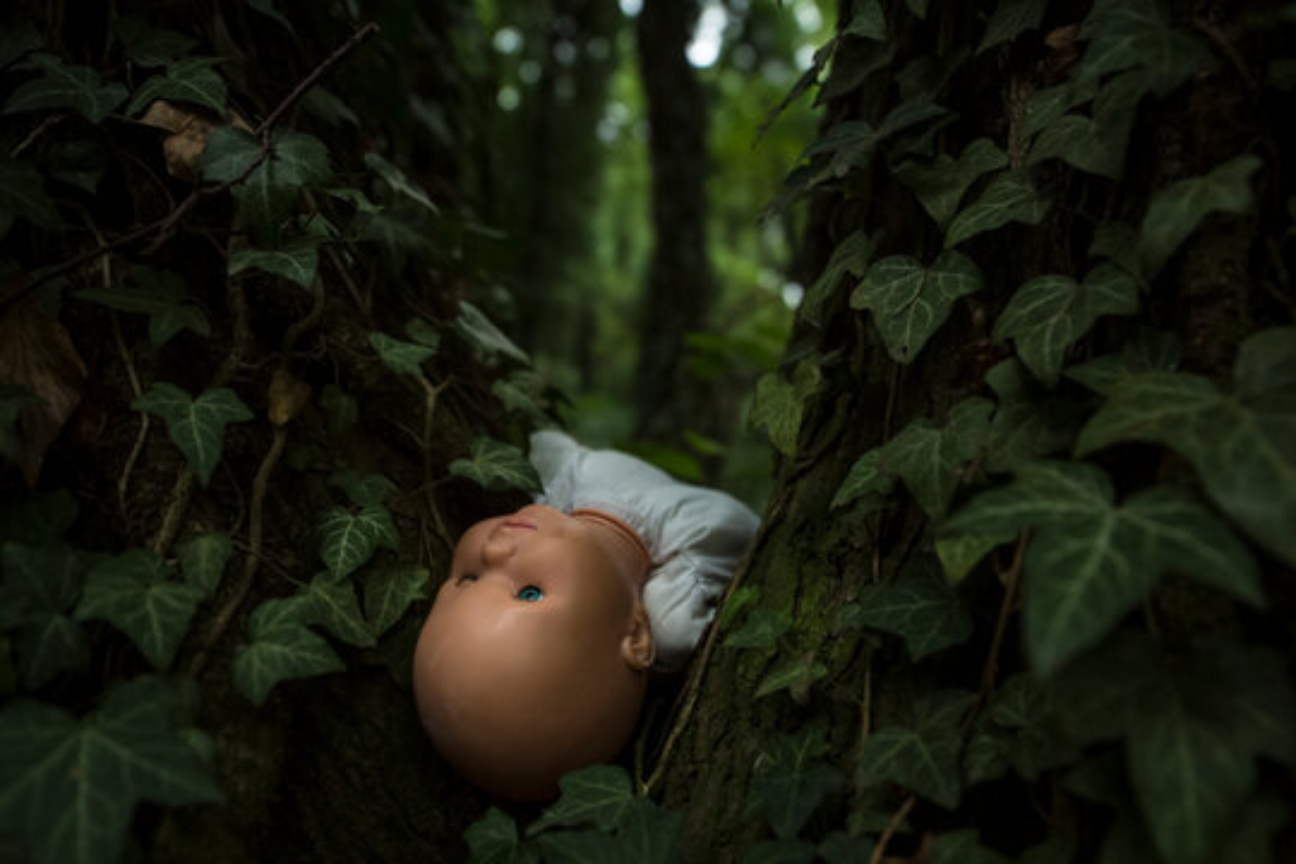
Camera-to-doll range in cm? A rough figure will do.
35 cm
How far is the white doll clothing from where the picture was taken in cm? A rough figure will do.
42 cm
i need the depth for point 99,334
Answer in cm. A rough figure will do.
35 cm
How far does the camera sit from point 1292,615 in cm? A rough figure will do.
25 cm
Point 925,646 — depth in cm? A rough figure will do.
30 cm
what depth is point 121,195 at
Answer in cm. A rough figure will do.
37 cm
